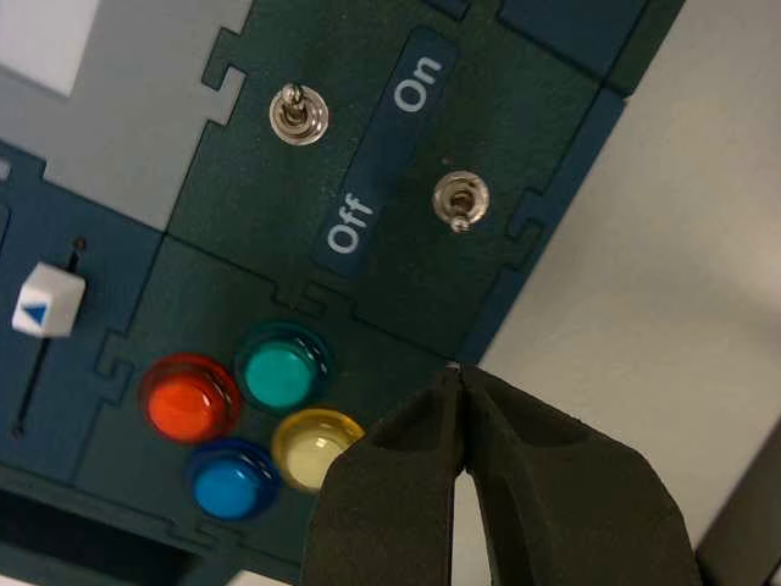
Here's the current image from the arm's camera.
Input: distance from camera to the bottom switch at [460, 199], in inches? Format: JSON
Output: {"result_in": 6.4}
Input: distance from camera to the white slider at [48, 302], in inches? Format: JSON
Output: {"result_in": 5.9}
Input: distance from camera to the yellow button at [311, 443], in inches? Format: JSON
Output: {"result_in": 7.0}
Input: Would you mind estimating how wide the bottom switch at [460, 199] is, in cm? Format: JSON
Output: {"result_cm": 1.8}
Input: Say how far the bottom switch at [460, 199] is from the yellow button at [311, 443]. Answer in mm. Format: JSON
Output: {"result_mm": 95}
